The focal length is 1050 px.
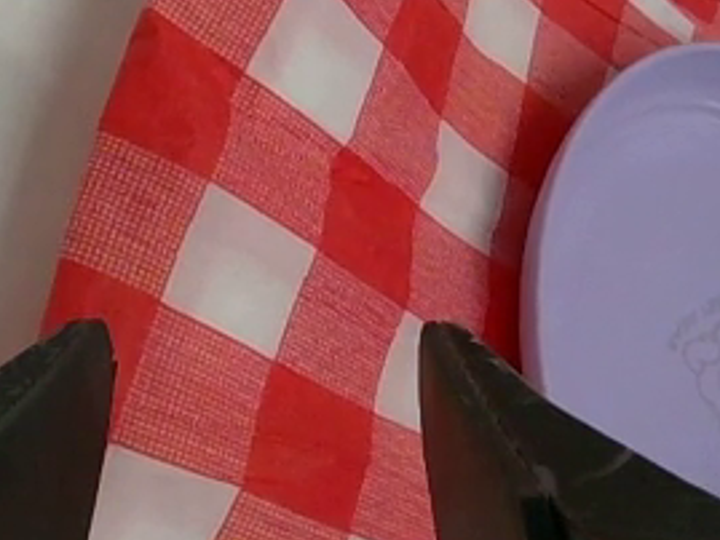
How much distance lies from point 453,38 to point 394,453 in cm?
11.0

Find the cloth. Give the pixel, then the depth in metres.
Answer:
(314, 110), 0.233 metres

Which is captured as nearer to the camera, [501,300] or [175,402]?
[175,402]

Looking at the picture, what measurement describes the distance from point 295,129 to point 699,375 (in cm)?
16.7

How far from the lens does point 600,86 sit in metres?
0.323

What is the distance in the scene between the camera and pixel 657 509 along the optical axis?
8.3 cm

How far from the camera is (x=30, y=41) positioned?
22.6 centimetres

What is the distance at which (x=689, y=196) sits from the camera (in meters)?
0.337

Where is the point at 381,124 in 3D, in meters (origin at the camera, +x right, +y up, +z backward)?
(0.005, 0.035, -0.250)

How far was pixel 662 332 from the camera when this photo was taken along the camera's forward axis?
0.320 m

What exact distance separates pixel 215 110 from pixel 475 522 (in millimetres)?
126

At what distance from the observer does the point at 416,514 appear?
0.814ft

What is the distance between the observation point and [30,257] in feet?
0.717

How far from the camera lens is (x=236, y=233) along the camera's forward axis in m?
0.216

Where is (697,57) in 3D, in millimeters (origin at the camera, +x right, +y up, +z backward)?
(105, 67, -328)

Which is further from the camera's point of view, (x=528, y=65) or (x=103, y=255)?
(x=528, y=65)

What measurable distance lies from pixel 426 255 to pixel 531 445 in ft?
0.545
